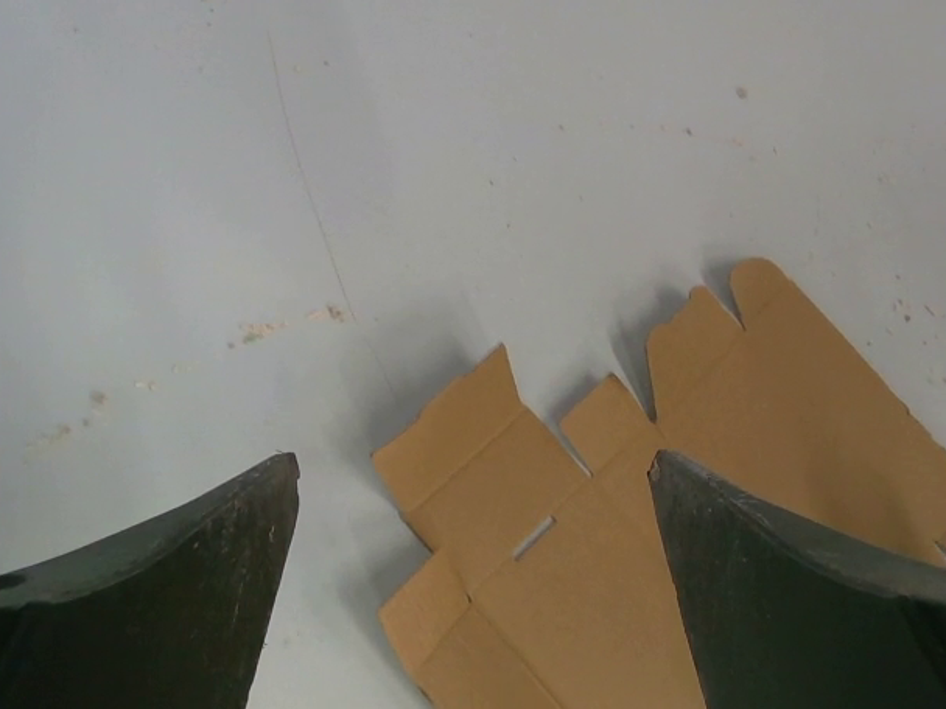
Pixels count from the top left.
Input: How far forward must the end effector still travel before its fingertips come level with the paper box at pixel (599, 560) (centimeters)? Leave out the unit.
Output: 4.8
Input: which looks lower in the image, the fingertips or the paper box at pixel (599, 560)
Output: the paper box at pixel (599, 560)
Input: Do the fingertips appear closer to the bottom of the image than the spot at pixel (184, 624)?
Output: no
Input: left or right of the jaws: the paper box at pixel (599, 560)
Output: right
